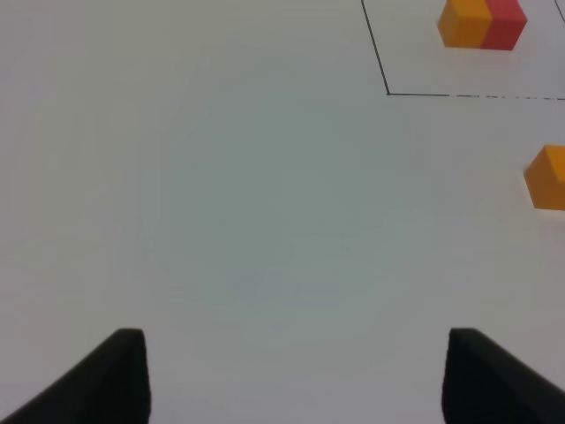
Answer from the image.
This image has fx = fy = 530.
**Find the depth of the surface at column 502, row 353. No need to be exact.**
106 millimetres

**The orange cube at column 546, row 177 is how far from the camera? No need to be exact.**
456 millimetres

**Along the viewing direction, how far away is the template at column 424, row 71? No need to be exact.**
558 millimetres

